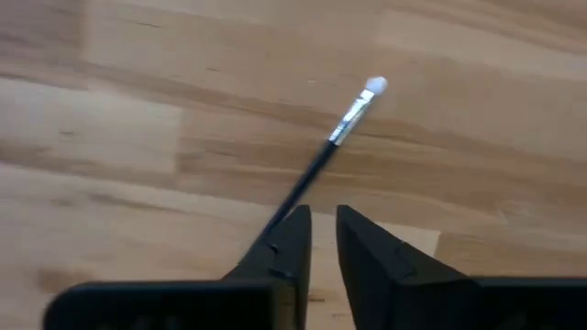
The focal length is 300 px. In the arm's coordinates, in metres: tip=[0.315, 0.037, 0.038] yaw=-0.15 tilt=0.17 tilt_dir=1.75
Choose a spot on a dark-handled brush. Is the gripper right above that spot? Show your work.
Dark-handled brush: pixel (326, 151)
Where the gripper would land: (324, 180)
Gap right in the picture: about 0.001 m
Gap up in the picture: about 0.015 m
Picture right, in the arm's axes = (cos(yaw), sin(yaw)) = (cos(-0.15), sin(-0.15)) = (0.989, -0.149)
Picture up, in the arm's axes = (-sin(yaw), cos(yaw)) = (0.149, 0.989)
Move = gap right * picture right + gap up * picture up = 0.001 * (0.989, -0.149) + 0.015 * (0.149, 0.989) = (0.003, 0.015) m
Goal = tip + move = (0.315, 0.037) + (0.003, 0.015) = (0.318, 0.052) m
Length of the move = sqrt(0.003^2 + 0.015^2) = 0.015 m
Lined up (within 0.02 m)? 0.015 < 0.02, so yes
